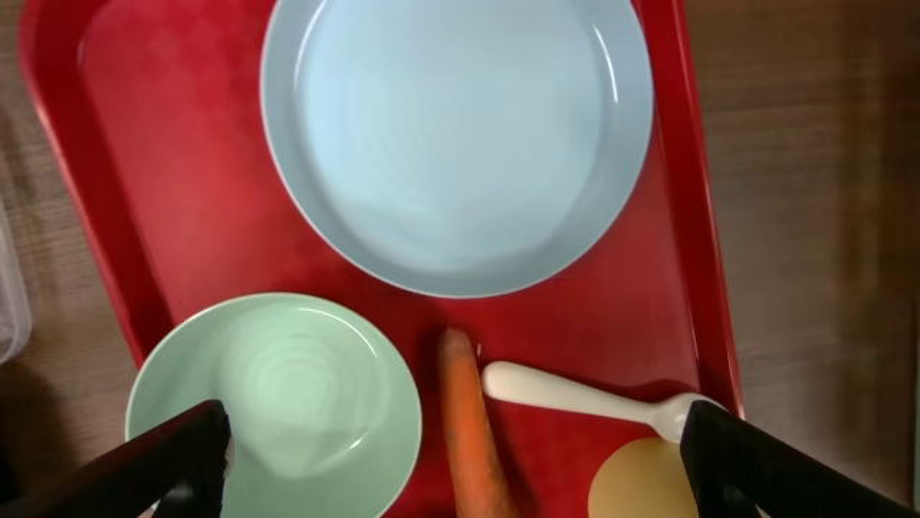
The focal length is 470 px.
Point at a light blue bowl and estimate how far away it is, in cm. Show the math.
Position in the image: (457, 108)
Edge pixels: (272, 148), (646, 148)
Apparent size = 646 - 272 = 374 px
Actual size ≈ 18.1 cm
Depth = focal length · actual size / apparent size = 470 · 18.1 / 374 = 22.7 cm
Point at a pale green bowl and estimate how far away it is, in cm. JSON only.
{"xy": [276, 353], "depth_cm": 23.5}
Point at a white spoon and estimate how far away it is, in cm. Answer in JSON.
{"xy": [515, 383], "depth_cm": 25.0}
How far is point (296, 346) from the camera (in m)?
0.236
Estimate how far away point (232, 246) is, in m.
0.228
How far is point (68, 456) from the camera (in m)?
0.230
